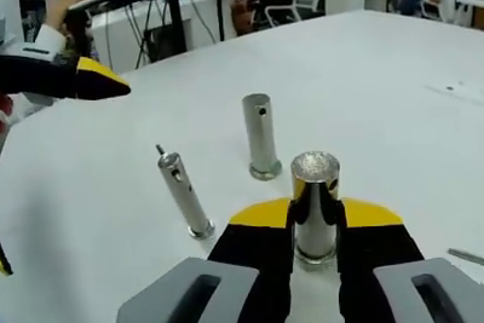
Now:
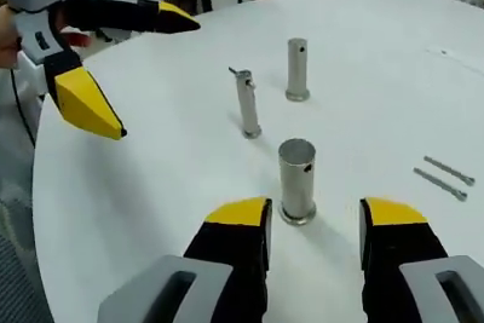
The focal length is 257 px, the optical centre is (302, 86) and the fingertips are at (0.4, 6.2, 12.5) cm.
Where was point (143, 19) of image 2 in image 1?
[62, 82]
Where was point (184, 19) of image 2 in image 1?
[108, 80]
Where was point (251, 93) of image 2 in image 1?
[186, 186]
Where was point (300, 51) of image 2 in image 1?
[261, 113]
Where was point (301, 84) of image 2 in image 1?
[269, 154]
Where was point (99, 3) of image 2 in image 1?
[14, 61]
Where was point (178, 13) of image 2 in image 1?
[99, 73]
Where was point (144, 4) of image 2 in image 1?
[60, 63]
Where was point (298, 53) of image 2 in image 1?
[258, 117]
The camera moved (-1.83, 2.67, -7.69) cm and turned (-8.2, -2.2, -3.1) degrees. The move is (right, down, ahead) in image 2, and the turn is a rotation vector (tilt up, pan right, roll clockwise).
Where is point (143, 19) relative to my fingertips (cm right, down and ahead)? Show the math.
In image 1: (62, 82)
Lens distortion: too large to triangulate
Depth by eye ≈ 19.6 cm
Right of the camera ≈ -14.5 cm
Down from the camera ≈ -6.1 cm
Offset = (right, down, depth) − fingertips = (-14.5, -6.1, 19.6) − (0.4, 6.2, 12.5) = (-14.9, -12.3, 7.1) cm
Would the fingertips close on that exact spot? no
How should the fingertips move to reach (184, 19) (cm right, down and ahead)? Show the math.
In image 1: (108, 80)
Lens distortion: too large to triangulate
Depth by eye ≈ 21.9 cm
Right of the camera ≈ -11.2 cm
Down from the camera ≈ -6.3 cm
Offset = (right, down, depth) − fingertips = (-11.2, -6.3, 21.9) − (0.4, 6.2, 12.5) = (-11.6, -12.5, 9.4) cm
Would the fingertips close on that exact spot? no
